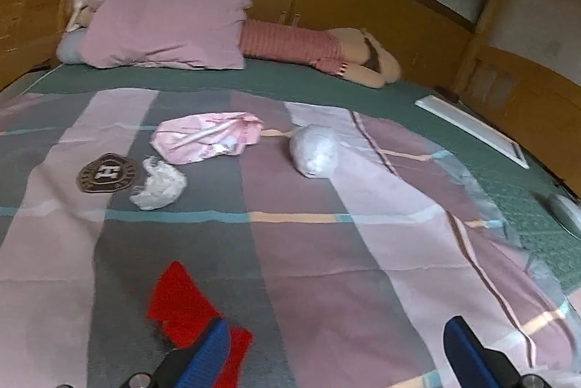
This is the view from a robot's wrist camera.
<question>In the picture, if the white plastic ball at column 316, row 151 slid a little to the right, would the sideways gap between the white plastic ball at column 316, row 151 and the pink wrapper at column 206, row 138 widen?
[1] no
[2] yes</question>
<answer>[2] yes</answer>
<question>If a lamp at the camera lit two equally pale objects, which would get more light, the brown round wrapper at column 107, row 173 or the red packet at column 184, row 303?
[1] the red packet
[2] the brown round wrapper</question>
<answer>[1] the red packet</answer>
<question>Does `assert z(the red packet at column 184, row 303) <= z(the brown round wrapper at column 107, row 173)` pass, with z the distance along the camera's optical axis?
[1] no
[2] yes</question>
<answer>[2] yes</answer>
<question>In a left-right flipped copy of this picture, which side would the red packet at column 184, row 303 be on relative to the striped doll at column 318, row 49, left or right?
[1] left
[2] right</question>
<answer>[2] right</answer>
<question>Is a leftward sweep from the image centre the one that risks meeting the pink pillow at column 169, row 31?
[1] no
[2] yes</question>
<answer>[2] yes</answer>
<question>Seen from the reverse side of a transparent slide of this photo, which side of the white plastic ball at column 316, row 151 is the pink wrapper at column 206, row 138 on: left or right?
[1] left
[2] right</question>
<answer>[2] right</answer>
